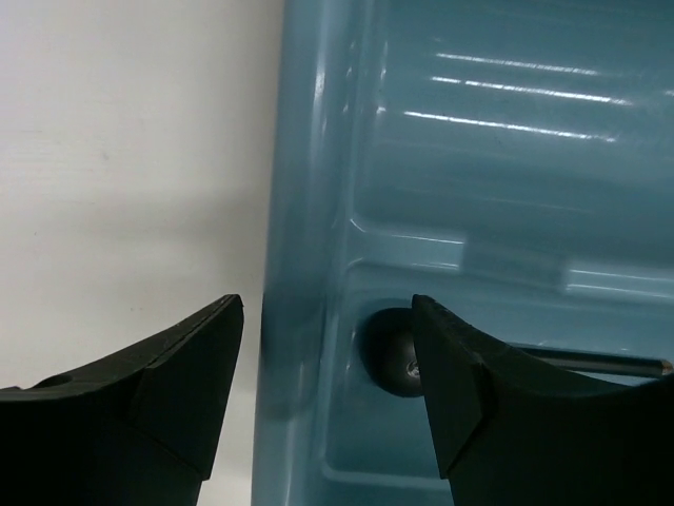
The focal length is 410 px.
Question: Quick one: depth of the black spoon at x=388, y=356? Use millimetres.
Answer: Looks like 207mm.

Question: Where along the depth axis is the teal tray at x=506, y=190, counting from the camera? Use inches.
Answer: Roughly 7.9in from the viewpoint.

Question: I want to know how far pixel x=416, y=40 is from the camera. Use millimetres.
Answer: Depth: 179mm.

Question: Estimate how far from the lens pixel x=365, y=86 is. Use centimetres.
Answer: It's 18.7cm away.

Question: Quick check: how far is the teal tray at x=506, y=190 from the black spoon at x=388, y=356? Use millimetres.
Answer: Around 101mm.

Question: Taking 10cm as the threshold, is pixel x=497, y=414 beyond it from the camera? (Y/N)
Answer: N

